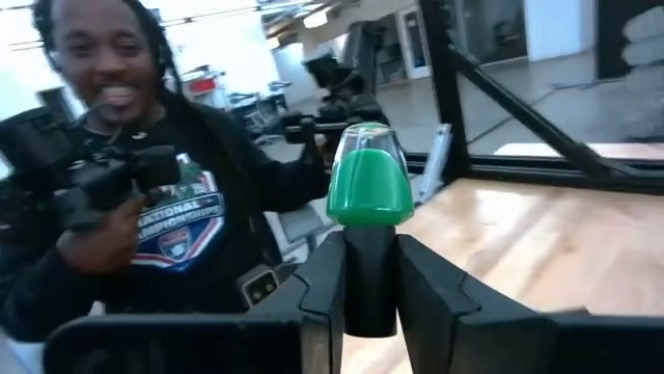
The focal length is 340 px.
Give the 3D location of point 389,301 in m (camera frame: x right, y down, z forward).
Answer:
(0.015, 0.030, 0.091)

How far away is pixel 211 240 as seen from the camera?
566 mm

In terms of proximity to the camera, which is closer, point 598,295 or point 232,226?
point 598,295

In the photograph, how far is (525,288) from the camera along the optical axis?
13.77 inches

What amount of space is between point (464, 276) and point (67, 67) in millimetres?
619

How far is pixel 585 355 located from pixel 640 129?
113.52 inches

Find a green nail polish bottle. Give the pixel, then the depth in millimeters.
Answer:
(369, 188), 95 millimeters

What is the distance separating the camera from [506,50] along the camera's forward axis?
4.163 metres

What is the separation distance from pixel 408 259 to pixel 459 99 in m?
0.548

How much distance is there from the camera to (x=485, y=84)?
535 mm

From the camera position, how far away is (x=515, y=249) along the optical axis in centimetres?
41.3

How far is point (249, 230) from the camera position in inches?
23.89

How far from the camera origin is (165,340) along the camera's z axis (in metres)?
0.035

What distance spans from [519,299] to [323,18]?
15.166 ft

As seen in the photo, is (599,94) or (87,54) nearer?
(87,54)

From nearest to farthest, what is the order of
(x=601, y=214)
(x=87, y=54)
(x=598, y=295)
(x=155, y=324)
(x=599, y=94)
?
1. (x=155, y=324)
2. (x=598, y=295)
3. (x=601, y=214)
4. (x=87, y=54)
5. (x=599, y=94)

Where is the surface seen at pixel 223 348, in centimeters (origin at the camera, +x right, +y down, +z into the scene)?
(-1.2, 1.7, 3.6)

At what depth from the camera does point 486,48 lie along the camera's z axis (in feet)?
13.846
